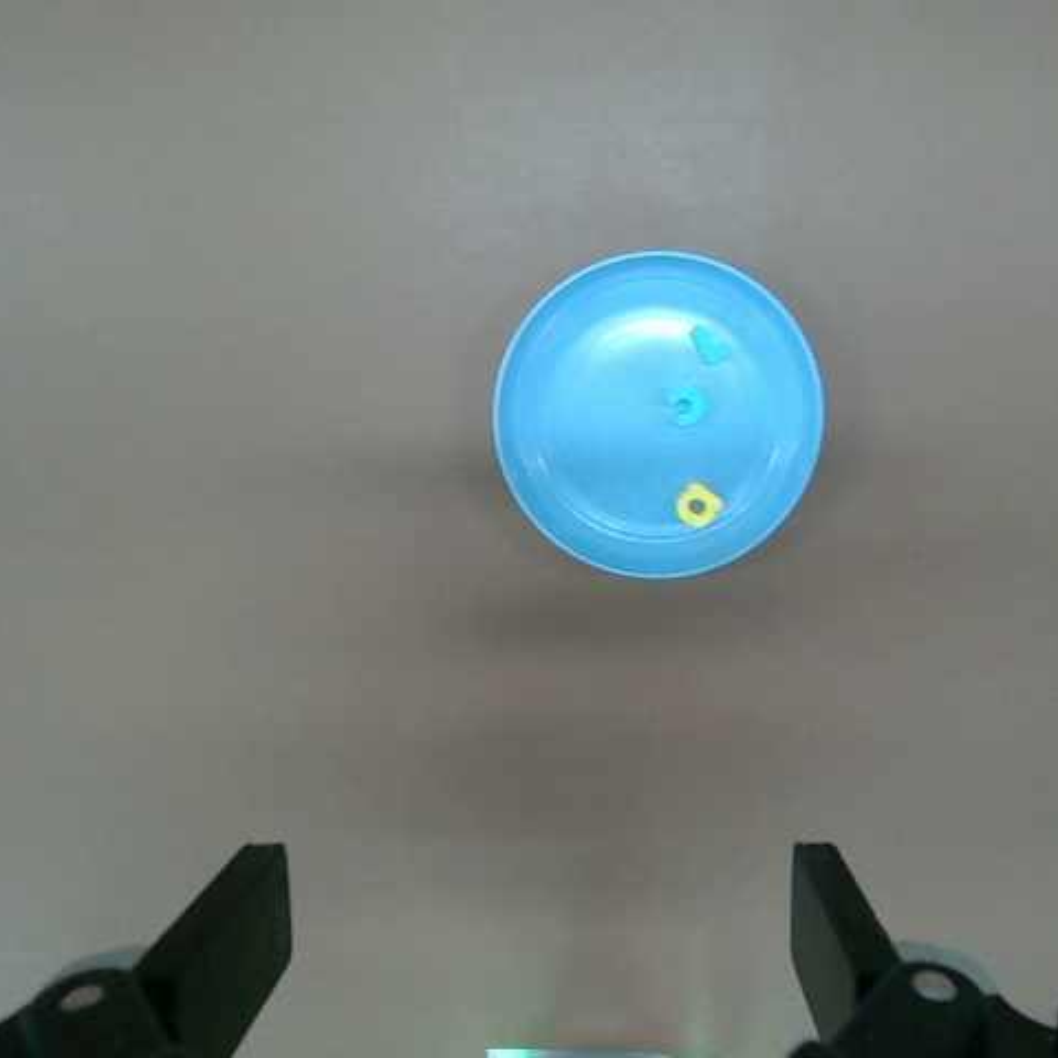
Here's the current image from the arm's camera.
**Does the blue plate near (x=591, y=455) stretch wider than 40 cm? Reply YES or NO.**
NO.

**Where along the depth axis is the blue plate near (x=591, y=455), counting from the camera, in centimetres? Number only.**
54.0

